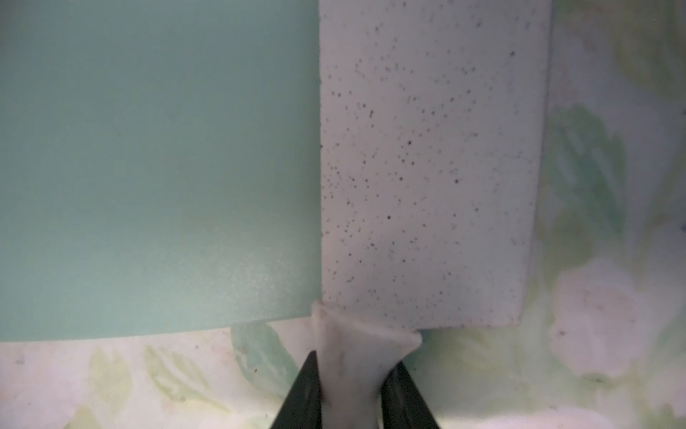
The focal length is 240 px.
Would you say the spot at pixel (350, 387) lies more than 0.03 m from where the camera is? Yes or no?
Yes.
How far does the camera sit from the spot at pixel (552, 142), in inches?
3.1 in.
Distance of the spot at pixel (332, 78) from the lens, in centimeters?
7.6 cm.
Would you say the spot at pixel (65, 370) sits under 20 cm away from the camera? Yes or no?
Yes.
